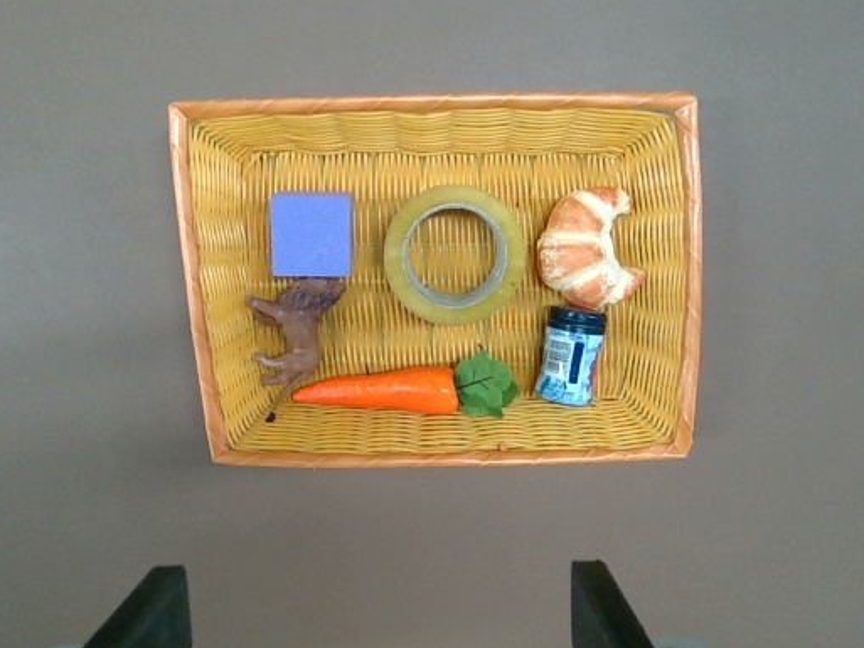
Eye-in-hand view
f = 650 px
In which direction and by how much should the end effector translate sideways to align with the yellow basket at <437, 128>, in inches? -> right: 0.9
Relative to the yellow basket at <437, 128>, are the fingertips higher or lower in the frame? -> lower
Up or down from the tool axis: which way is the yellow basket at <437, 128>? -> up
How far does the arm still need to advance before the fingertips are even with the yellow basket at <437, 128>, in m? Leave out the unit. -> 0.360
